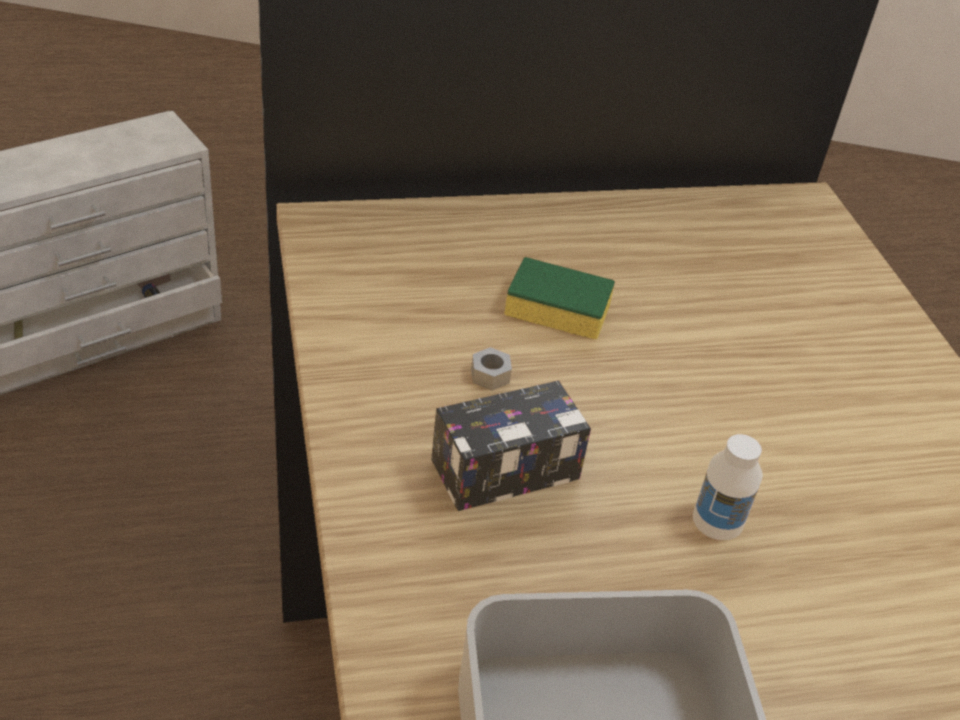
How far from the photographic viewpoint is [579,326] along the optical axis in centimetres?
122.8

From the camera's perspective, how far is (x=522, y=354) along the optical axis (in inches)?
47.49

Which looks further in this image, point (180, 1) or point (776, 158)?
point (180, 1)

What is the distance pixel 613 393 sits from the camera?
3.852 ft

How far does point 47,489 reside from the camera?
2.178m

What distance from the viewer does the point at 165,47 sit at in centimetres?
351.5

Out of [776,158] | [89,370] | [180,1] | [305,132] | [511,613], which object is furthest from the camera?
[180,1]

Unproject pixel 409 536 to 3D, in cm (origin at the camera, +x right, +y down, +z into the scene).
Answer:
(-6.3, 15.7, 101.0)

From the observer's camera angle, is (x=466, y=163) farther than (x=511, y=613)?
Yes

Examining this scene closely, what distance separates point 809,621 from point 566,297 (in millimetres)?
429

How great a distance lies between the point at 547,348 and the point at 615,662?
39.1cm

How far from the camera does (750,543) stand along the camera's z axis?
104.0 cm

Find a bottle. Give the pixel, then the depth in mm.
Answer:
(729, 489), 996 mm

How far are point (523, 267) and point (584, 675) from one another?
49.8 centimetres

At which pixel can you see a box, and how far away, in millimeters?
(509, 444), 1008 millimeters

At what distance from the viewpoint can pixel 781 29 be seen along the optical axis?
4.577ft

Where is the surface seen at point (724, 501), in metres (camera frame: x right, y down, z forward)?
(0.217, 0.126, 1.007)

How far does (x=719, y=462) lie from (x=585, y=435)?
0.122 metres

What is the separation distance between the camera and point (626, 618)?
2.959ft
